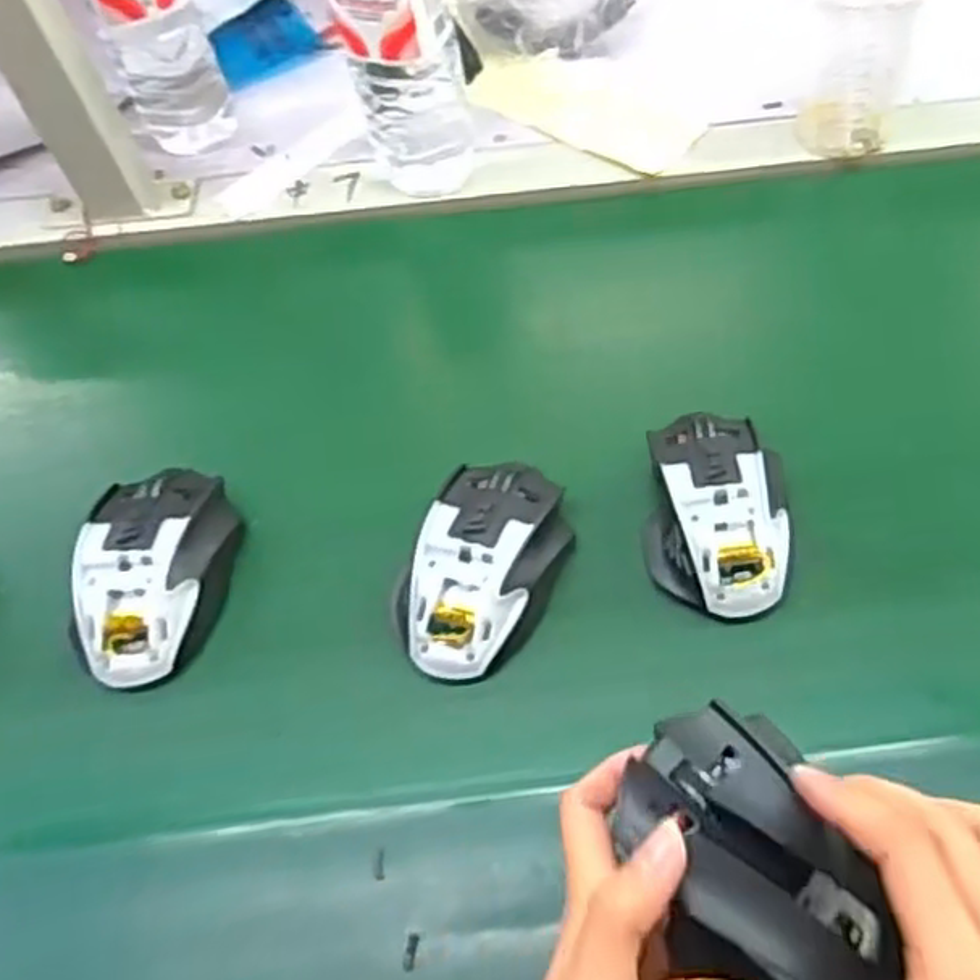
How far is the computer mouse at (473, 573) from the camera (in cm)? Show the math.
Edge pixels: (529, 465), (432, 678)
True size ~ 11.7 cm
Apparent size = sqrt((529 - 432)**2 + (678 - 465)**2) = 234 px
Focal length ~ 1020 px
Depth = focal length * true size / apparent size = 1020 * 11.7 / 234 = 51.0 cm
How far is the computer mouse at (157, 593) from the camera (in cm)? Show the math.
Edge pixels: (157, 472), (157, 684)
True size ~ 10.8 cm
Apparent size = 684 - 472 = 212 px
Depth = focal length * true size / apparent size = 1020 * 10.8 / 212 = 52.0 cm
